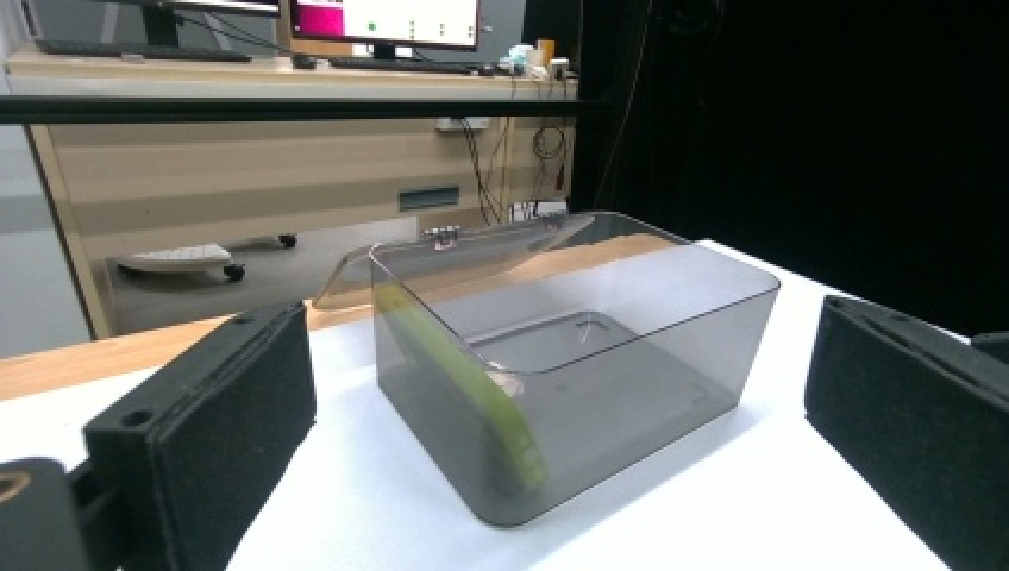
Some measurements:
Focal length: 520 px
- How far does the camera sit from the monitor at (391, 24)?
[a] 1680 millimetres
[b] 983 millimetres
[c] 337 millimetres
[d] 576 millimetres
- [a] 1680 millimetres
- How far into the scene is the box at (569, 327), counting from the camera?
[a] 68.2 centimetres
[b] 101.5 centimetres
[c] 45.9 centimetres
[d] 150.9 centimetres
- [c] 45.9 centimetres
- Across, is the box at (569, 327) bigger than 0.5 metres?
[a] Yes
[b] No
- [b] No
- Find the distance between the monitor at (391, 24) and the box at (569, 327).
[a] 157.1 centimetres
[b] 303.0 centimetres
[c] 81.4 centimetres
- [a] 157.1 centimetres
